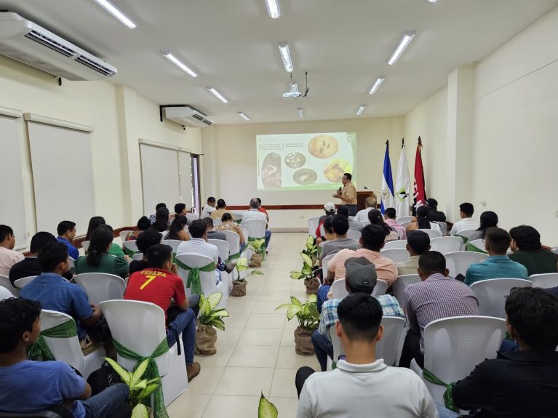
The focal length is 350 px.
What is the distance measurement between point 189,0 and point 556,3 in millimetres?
3774

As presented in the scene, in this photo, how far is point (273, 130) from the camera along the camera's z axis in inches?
432

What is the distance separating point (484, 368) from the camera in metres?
1.19

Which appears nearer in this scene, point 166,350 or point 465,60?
point 166,350

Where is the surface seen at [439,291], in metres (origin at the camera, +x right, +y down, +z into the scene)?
(0.89, 0.45, 1.93)

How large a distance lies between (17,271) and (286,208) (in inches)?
340

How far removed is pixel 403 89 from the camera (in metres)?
7.15

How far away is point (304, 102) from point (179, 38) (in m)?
4.24

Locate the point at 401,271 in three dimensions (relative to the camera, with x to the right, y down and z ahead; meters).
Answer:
(0.97, 0.49, 2.76)

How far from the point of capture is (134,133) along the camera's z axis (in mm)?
6882

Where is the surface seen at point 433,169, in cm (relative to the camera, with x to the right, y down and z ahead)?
(335, -85, 757)

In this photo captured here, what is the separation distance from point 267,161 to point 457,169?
604 centimetres

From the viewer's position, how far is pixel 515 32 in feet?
14.5

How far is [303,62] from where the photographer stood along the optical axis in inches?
208

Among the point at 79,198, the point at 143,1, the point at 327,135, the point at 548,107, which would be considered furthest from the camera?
the point at 327,135

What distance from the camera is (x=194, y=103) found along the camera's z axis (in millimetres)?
8088

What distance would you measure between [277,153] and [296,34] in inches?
259

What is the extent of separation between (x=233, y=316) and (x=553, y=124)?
4.21m

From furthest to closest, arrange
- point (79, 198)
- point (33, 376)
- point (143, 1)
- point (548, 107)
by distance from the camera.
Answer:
point (79, 198)
point (548, 107)
point (143, 1)
point (33, 376)

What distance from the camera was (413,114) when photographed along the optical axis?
9332mm

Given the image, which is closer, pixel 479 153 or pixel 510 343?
pixel 510 343

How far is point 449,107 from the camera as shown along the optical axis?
244 inches
